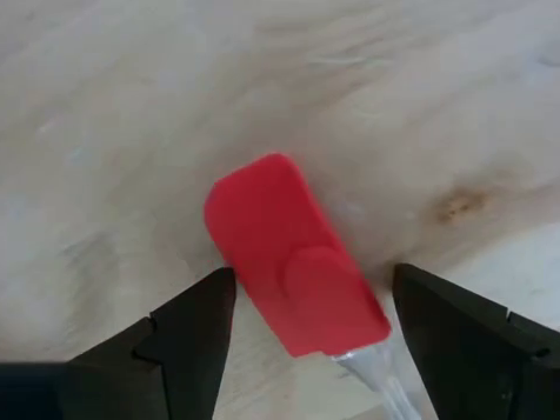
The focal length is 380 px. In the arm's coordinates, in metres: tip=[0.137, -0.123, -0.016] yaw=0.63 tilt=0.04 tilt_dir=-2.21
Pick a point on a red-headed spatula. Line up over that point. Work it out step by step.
Red-headed spatula: at (294, 273)
Spot straight below the gripper: (308, 278)
Offset right in the image ≈ -0.004 m
Offset up in the image ≈ 0.004 m
Image right, in the arm's axes = (cos(yaw), sin(yaw)) = (cos(0.63), sin(0.63)) = (0.808, 0.589)
Image up, in the arm's axes = (-sin(yaw), cos(yaw)) = (-0.589, 0.808)
Move = offset right × image right + offset up × image up = -0.004 × (0.808, 0.589) + 0.004 × (-0.589, 0.808) = (-0.006, 0.001) m
Goal = tip + move = (0.137, -0.123) + (-0.006, 0.001) = (0.131, -0.122) m
Distance to move = √((-0.006)² + 0.001²) = 0.006 m
Lined up to begin with (within 0.02 m)? 0.006 < 0.02, so yes
